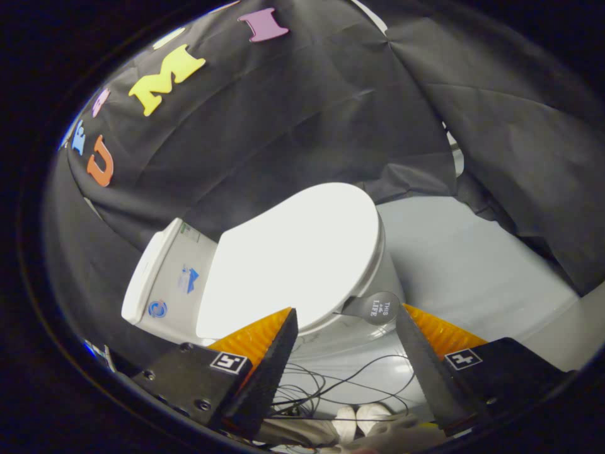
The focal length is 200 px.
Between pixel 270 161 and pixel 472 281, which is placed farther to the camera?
pixel 270 161

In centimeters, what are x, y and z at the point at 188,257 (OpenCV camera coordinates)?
(-34.5, 9.7, 52.2)

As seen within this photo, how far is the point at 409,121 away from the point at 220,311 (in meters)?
1.008

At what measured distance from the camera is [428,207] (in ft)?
2.699

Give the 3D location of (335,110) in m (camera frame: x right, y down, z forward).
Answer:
(0.116, -0.607, 0.771)

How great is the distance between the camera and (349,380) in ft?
1.464

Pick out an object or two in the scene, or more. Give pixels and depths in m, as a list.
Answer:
- pale grey floor (480, 265): 0.476 m

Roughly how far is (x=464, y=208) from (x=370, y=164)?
0.533 metres

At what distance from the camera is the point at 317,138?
883 mm

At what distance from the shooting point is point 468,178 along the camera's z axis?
657 millimetres

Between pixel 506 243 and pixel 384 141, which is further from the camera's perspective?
pixel 384 141

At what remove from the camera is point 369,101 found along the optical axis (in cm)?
69.1

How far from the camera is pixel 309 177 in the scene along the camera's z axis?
41.28 inches

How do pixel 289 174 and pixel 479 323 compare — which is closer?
pixel 479 323

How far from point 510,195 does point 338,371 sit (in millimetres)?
833

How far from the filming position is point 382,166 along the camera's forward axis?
0.958 meters

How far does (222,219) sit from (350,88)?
1081 millimetres

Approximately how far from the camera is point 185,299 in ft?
1.408
